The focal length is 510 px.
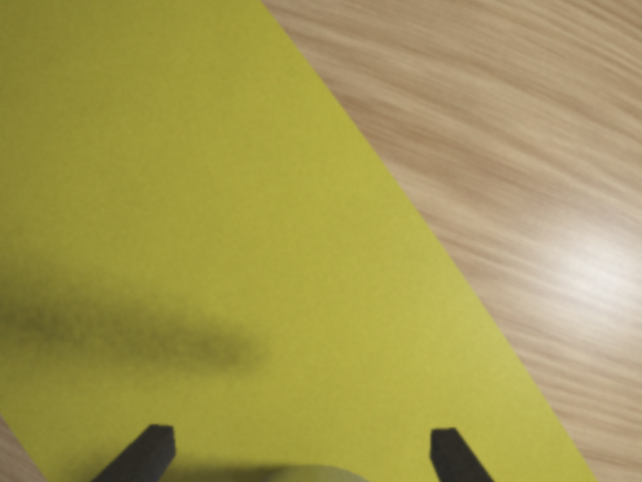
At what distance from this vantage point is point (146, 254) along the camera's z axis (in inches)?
9.03

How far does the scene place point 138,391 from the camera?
0.760 ft

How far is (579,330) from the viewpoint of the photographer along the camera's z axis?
0.222m

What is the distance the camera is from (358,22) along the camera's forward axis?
22.2 centimetres

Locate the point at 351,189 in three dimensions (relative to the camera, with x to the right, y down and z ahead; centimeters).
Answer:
(1.4, -2.3, 22.4)

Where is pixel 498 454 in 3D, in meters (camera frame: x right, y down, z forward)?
(0.086, 0.105, 0.225)

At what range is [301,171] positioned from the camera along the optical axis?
225mm

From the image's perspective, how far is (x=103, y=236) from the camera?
9.06 inches

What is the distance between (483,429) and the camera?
0.737ft

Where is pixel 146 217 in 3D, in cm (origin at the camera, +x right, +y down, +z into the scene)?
(-8.2, -1.0, 22.9)

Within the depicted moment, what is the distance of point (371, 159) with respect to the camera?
0.733 ft

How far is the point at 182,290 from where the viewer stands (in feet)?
0.752
